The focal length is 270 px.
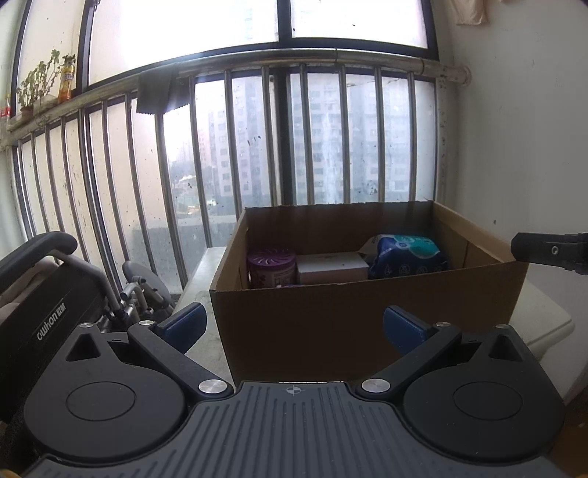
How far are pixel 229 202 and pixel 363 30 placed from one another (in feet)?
3.412

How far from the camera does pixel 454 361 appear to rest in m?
0.080

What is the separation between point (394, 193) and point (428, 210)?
808mm

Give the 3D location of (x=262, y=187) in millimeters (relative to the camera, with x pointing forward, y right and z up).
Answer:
(1127, -94, 233)

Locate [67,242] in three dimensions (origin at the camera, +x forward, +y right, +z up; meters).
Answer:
(0.403, -0.415, 0.002)

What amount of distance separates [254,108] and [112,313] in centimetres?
88.5

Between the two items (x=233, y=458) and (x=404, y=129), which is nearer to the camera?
(x=233, y=458)

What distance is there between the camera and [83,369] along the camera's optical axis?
0.056m

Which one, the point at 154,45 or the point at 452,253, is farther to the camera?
the point at 154,45

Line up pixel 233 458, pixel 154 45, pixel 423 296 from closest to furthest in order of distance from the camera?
pixel 233 458 → pixel 423 296 → pixel 154 45

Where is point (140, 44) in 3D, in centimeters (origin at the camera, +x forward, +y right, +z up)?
(97.0, -73.3, 101.3)

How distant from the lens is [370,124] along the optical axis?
1.079 meters

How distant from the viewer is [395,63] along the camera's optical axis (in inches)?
35.76

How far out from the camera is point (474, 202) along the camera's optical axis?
111.3 cm

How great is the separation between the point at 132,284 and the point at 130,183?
2.130ft

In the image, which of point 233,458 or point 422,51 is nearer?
point 233,458

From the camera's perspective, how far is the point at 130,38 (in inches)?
37.68

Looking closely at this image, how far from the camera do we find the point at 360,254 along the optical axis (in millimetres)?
472

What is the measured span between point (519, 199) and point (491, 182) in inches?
8.18

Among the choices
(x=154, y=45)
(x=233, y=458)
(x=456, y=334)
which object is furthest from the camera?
(x=154, y=45)

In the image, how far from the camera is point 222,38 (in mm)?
965

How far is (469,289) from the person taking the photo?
0.722 ft

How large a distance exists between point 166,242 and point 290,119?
2.667ft
